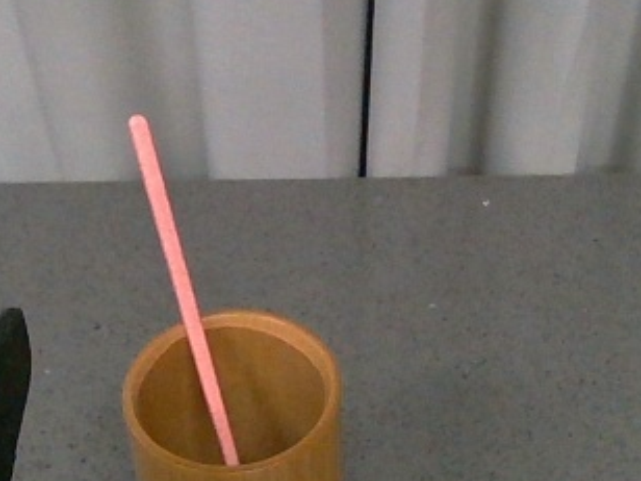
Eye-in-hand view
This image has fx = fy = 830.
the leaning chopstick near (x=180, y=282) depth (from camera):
32.7 cm
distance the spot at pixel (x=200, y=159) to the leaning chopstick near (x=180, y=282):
36.9 cm
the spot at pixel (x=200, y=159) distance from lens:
68.4 cm
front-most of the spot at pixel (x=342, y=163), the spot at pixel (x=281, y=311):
the spot at pixel (x=281, y=311)
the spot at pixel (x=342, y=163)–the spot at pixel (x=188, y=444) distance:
36.1 cm
